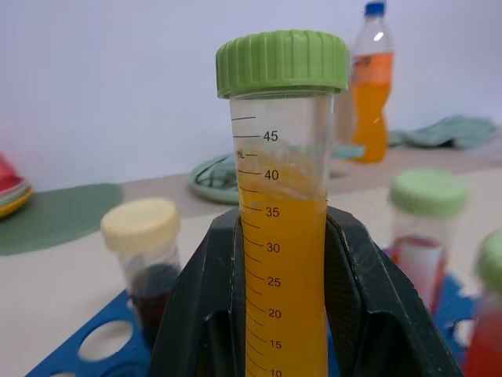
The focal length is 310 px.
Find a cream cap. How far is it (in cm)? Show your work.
Location: (138, 227)
Opposite edges: (104, 236), (178, 216)
Size in pixels = √((178 − 104)² + (236 − 216)²) = 77 px
Actual size ≈ 3.4 cm
Depth = focal length × actual size ÷ size in pixels = 310 × 3.4 ÷ 77 = 13.7 cm
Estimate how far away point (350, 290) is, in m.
0.06
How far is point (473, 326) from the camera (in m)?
0.12
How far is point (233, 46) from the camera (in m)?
0.07
